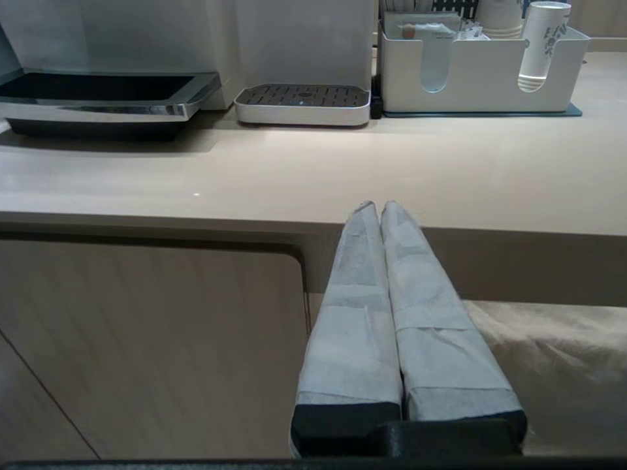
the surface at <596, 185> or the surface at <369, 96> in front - the surface at <596, 185>
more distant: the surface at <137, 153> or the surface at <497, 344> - the surface at <497, 344>
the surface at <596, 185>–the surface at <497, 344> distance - 32.1 cm
